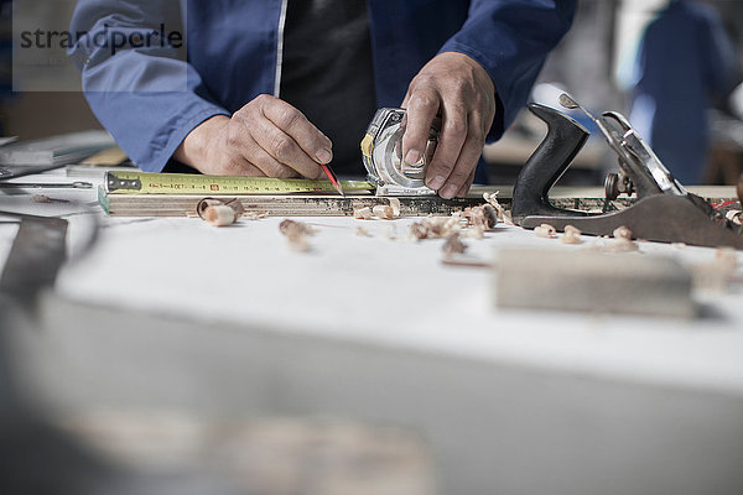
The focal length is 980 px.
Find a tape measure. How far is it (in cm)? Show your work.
Pixel: (219, 185)
Edge pixels: (105, 182), (375, 187)
Size in the image = √((375 - 105)² + (187 - 182)²) = 270 px
Physical size ≈ 24.0 cm
Depth = focal length × physical size / size in the image = 980 × 24.0 / 270 = 87.1 cm
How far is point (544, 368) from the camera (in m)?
0.565
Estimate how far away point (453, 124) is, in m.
0.872
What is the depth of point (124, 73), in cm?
103.2
